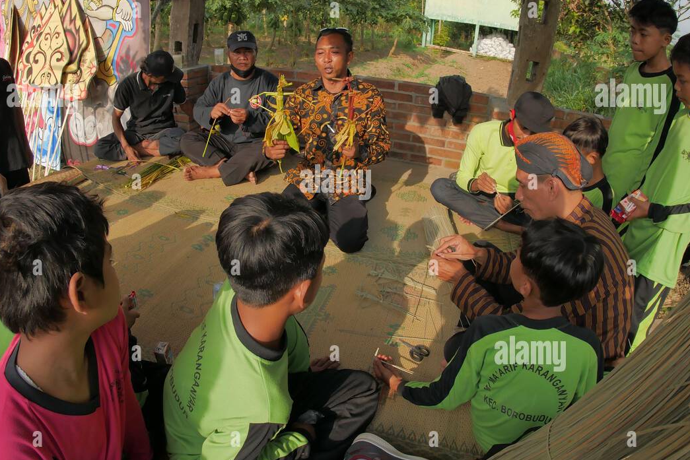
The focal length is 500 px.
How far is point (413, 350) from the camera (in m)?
2.668
